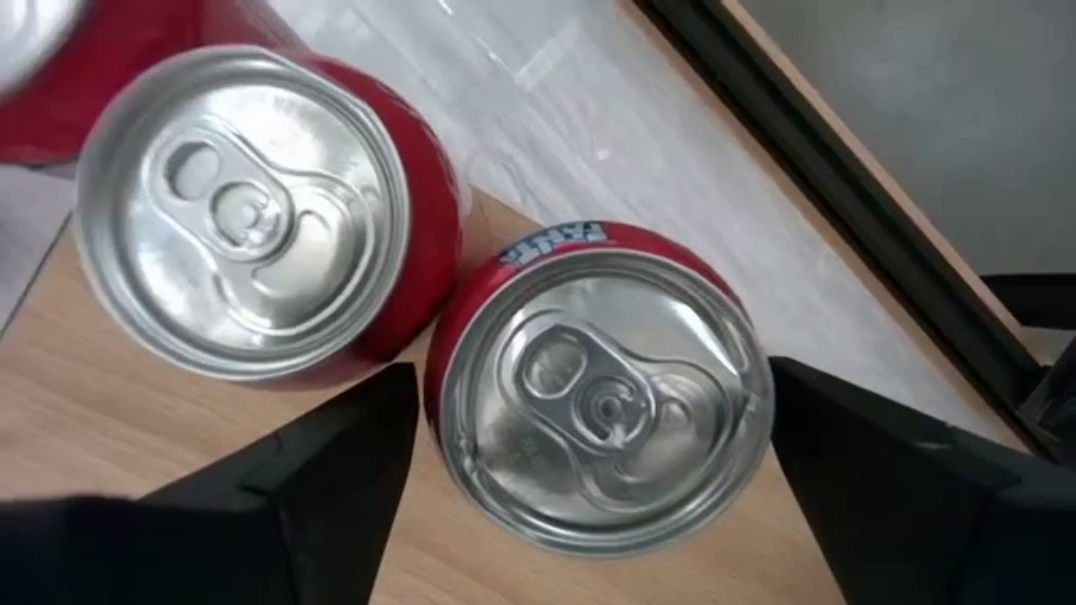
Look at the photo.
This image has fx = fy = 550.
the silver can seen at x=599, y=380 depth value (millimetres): 91
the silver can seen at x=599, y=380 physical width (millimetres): 56
